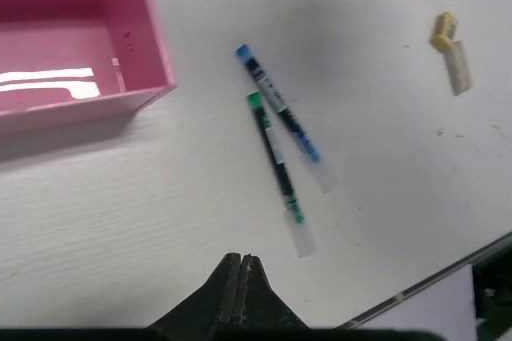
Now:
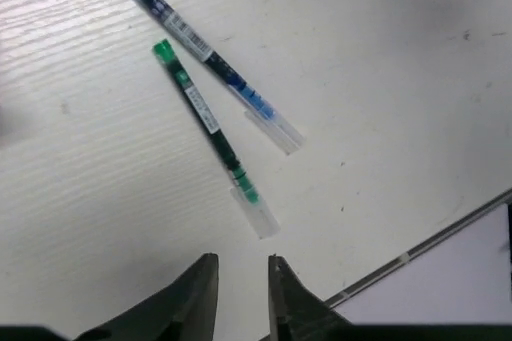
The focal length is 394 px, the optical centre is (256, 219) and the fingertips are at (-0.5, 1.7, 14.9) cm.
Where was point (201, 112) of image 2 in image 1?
[273, 147]
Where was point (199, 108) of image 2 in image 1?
[272, 144]
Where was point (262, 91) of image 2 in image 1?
[313, 141]
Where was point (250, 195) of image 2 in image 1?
[298, 218]
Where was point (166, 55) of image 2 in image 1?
[256, 102]
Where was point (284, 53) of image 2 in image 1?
[328, 119]
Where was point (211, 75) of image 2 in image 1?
[281, 123]
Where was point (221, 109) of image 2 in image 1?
[285, 148]
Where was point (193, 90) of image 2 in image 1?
[270, 130]
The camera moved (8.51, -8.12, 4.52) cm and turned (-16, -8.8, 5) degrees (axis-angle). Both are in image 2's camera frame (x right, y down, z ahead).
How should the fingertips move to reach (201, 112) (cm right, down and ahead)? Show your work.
In image 1: (273, 147)
Lens distortion: small
Without the rotation = (273, 147) rotated by (16, 8.8, -5) degrees = (327, 17)
Shift in x = 327 − 201 = 126 px
Pixels from centre = 327 − 256 = 71 px
Depth = (focal length × move right − pixels from centre × move ahead) / shift = (394 × 8.51 − 71 × 4.52) / 126 = (3352.94 − 320.92) / 126 = 3032.02 / 126 = 24.1 cm
Right of the camera = (x − centre x) × depth / focal length = (201 − 256) × 24.1 / 394 = -3.4 cm
Down from the camera = (y − centre y) × depth / focal length = (112 − 219) × 24.1 / 394 = -6.5 cm
From the fingertips = (right, down, depth) − fingertips = (-3.4, -6.5, 24.1) − (-0.5, 1.7, 14.9) = (-2.9, -8.2, 9.2) cm
Is that point where the fingertips would close? no
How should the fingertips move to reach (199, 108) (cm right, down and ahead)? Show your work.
In image 1: (272, 144)
Lens distortion: small
Without the rotation = (272, 144) rotated by (16, 8.8, -5) degrees = (326, 13)
Shift in x = 326 − 199 = 127 px
Pixels from centre = 326 − 256 = 70 px
Depth = (focal length × move right − pixels from centre × move ahead) / shift = (394 × 8.51 − 70 × 4.52) / 127 = (3352.94 − 316.4) / 127 = 3036.54 / 127 = 23.9 cm
Right of the camera = (x − centre x) × depth / focal length = (199 − 256) × 23.9 / 394 = -3.5 cm
Down from the camera = (y − centre y) × depth / focal length = (108 − 219) × 23.9 / 394 = -6.7 cm
From the fingertips = (right, down, depth) − fingertips = (-3.5, -6.7, 23.9) − (-0.5, 1.7, 14.9) = (-3.0, -8.4, 9.0) cm
Is that point where the fingertips would close? no
